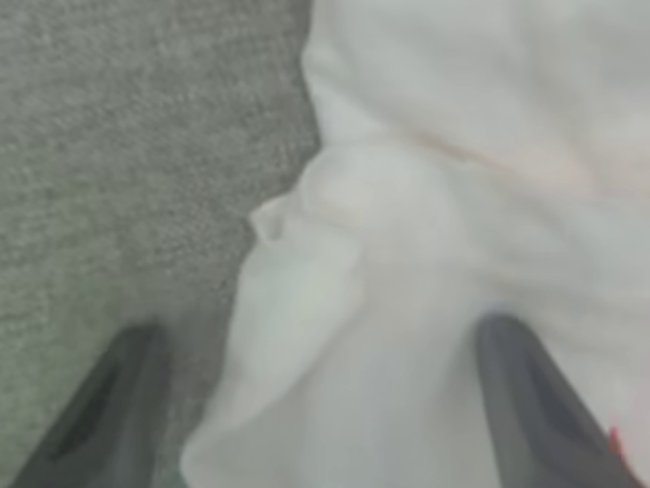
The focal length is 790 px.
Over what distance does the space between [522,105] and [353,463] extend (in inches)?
1.93

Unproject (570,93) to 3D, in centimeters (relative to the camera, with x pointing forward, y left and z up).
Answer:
(9.2, -2.9, 1.8)

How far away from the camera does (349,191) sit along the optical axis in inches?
3.83

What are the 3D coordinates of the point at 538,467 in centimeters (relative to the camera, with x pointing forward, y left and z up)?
(7.8, -2.1, -2.3)

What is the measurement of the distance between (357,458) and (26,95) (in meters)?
0.060

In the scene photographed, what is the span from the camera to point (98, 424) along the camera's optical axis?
3.31 inches

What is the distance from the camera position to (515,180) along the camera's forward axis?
94 millimetres

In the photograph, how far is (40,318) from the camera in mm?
97

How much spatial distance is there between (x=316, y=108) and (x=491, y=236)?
0.088 ft

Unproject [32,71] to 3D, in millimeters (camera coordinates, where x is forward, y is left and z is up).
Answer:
(95, 35, 20)

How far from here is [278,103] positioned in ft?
0.325

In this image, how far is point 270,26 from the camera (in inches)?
3.88

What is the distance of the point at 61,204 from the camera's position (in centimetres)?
9.7

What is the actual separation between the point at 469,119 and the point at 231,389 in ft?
0.144

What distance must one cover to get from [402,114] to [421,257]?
0.018m

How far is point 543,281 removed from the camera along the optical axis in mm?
97

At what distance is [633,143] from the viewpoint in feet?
0.301
